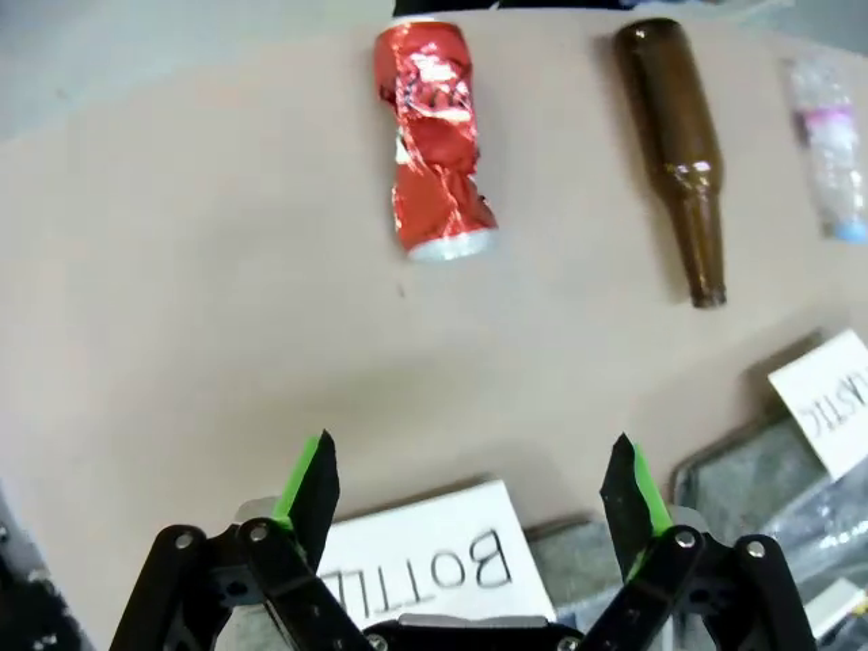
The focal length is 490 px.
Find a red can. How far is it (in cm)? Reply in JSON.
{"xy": [438, 134], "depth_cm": 24.0}
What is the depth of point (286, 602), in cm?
7.8
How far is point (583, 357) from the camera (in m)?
0.315
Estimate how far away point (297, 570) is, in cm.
8.7
